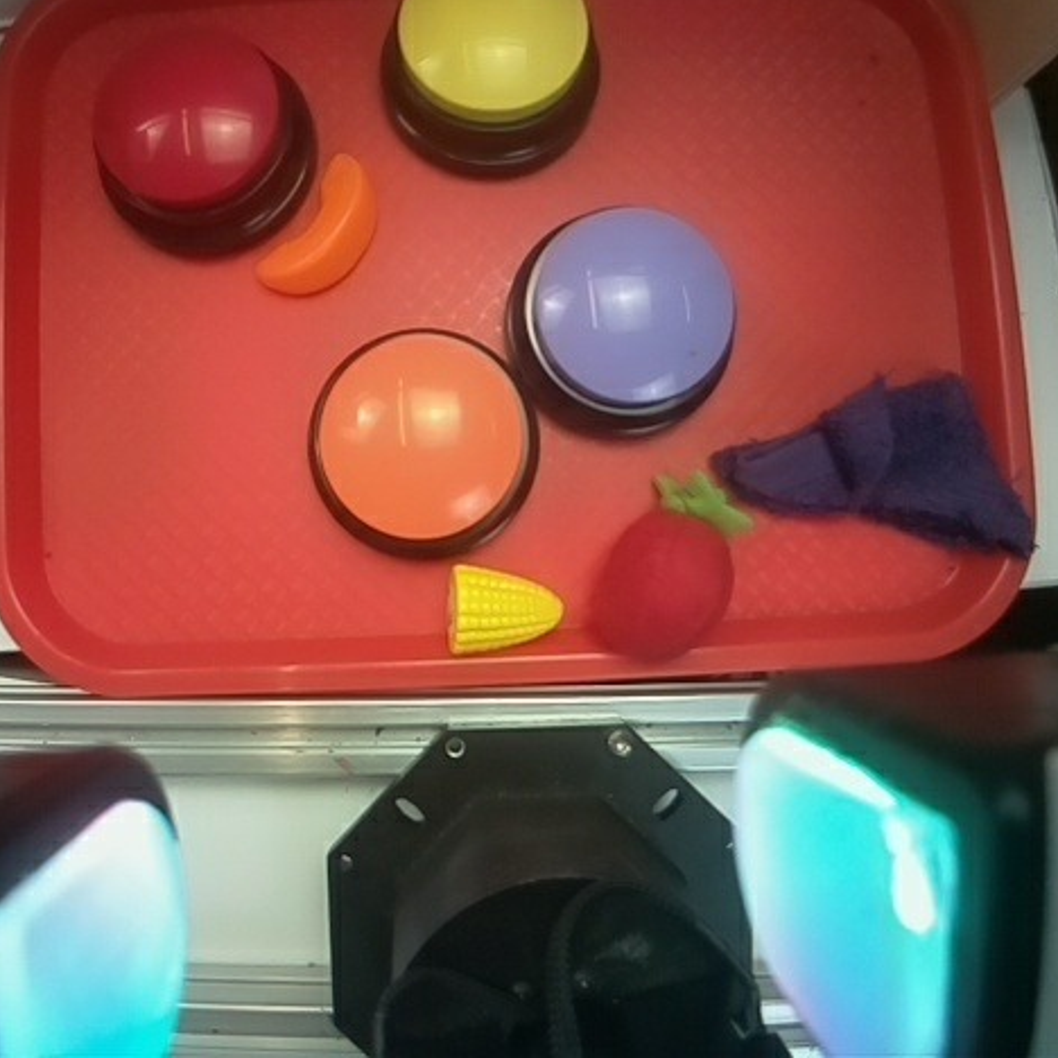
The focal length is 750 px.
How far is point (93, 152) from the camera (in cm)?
29.3
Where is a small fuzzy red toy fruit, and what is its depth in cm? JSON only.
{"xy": [663, 577], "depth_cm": 25.7}
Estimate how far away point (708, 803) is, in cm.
27.5
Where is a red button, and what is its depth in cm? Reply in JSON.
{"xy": [191, 118], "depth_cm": 26.0}
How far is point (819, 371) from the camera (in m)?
0.297
